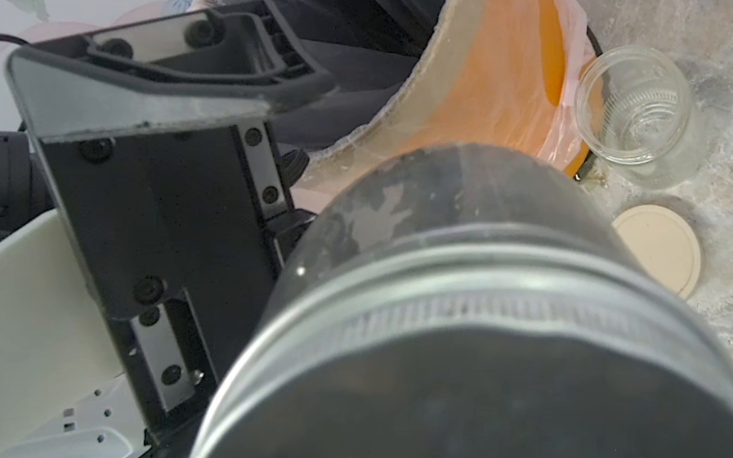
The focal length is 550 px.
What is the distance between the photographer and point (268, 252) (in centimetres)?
20.0

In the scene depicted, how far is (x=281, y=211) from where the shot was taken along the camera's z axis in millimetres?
202

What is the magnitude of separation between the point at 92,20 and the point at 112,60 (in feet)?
2.186

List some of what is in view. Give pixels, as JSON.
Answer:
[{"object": "silver-lidded jar", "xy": [482, 317]}]

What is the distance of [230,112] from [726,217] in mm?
416

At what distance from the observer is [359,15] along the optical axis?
477mm

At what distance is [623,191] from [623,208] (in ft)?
0.046

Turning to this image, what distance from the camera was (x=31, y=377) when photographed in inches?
6.98

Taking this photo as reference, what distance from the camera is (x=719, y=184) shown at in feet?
1.310

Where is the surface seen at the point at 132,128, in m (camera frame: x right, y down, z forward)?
(-0.050, -0.022, 0.135)

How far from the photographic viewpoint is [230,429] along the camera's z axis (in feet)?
0.231

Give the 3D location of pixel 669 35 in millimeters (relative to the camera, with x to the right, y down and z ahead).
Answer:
(269, -160, 431)

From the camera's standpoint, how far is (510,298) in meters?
0.063

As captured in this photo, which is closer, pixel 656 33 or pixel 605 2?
pixel 656 33

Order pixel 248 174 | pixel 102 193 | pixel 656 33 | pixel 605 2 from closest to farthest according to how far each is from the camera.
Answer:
pixel 102 193, pixel 248 174, pixel 656 33, pixel 605 2

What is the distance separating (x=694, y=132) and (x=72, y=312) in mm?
432

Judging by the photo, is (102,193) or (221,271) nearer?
(102,193)

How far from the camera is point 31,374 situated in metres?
0.177
